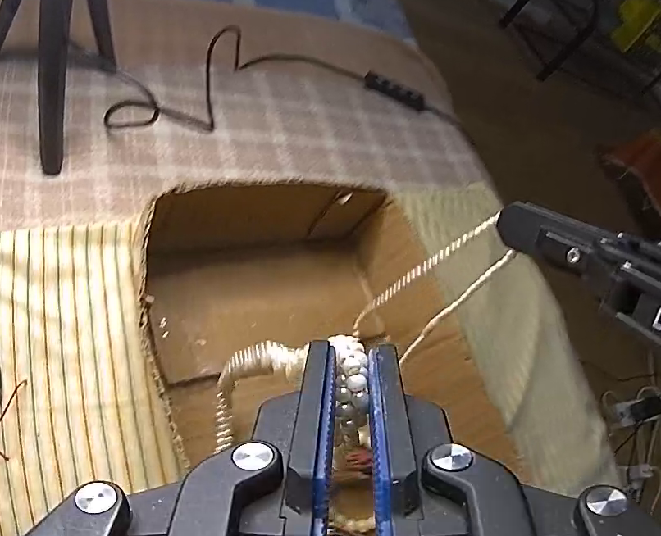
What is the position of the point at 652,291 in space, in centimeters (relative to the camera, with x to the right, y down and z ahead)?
(9.1, 0.8, 12.2)

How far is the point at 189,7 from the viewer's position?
1.429 feet

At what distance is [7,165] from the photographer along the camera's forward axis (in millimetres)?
280

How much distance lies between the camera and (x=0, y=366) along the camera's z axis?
0.226 metres

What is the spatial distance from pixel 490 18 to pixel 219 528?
82.85 inches

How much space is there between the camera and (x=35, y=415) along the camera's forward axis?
0.225 metres

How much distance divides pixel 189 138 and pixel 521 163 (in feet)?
3.732

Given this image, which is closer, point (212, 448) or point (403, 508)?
point (403, 508)

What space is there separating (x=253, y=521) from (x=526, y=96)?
5.676ft

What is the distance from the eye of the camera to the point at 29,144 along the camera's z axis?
0.295m

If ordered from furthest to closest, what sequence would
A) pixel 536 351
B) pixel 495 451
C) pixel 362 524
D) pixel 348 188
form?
pixel 536 351, pixel 348 188, pixel 495 451, pixel 362 524

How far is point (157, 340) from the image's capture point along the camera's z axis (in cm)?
26.9

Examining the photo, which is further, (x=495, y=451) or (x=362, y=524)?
(x=495, y=451)

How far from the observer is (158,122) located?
356mm

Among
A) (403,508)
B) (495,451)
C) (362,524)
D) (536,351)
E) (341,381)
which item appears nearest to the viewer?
(403,508)

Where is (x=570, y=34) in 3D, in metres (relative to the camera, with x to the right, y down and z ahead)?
(1.175, -1.127, 2.083)

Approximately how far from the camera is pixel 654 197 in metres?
1.417

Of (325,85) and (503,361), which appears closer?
(503,361)

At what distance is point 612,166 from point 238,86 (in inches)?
61.24

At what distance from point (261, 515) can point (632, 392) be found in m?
1.200

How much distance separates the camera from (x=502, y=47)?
5.453 feet

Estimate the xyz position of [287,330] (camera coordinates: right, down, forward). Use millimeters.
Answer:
(-27, 39, 314)

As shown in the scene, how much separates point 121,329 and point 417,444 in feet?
0.747
